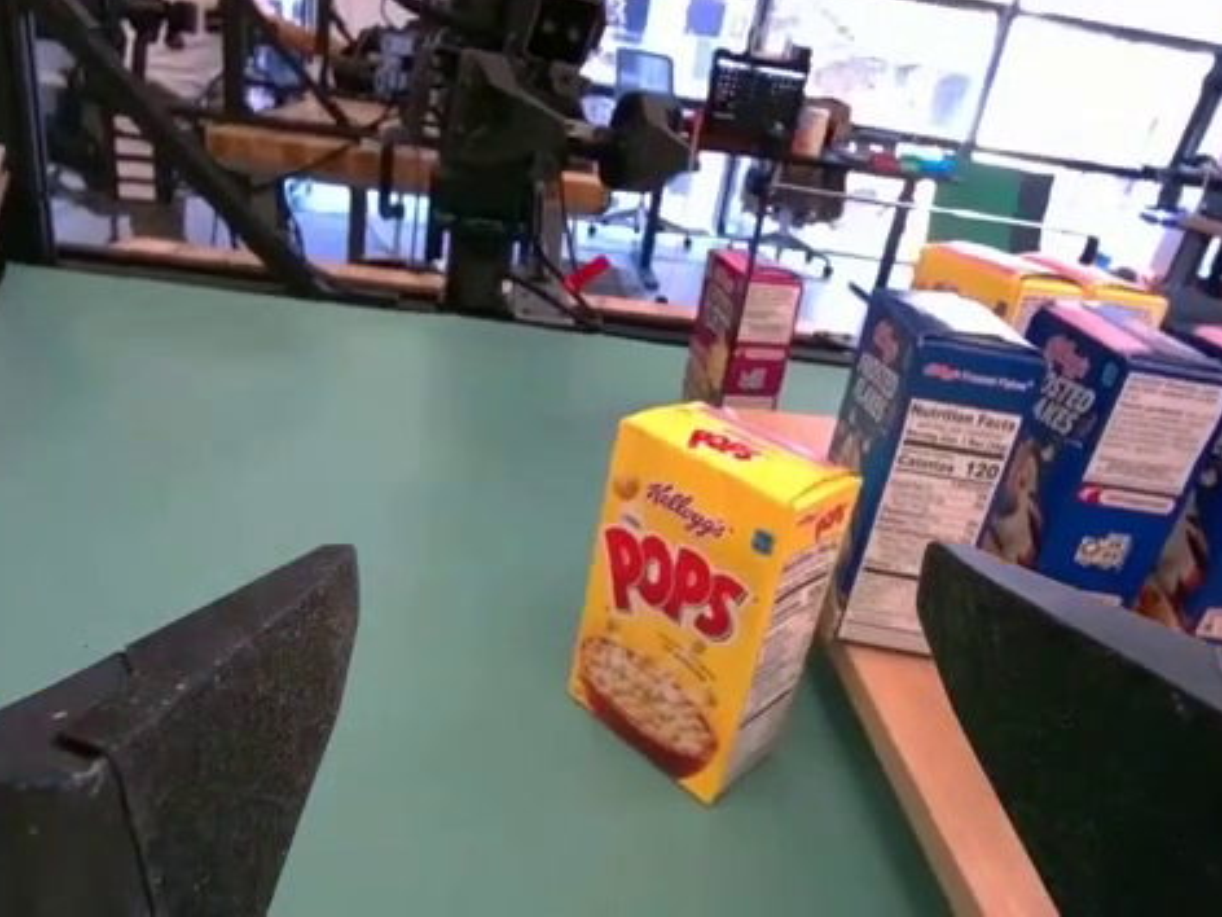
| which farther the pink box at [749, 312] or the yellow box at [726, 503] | the pink box |
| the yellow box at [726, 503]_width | 8.2 centimeters |
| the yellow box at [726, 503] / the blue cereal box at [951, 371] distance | 8.6 centimeters |
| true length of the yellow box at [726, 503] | 12.8 centimeters |
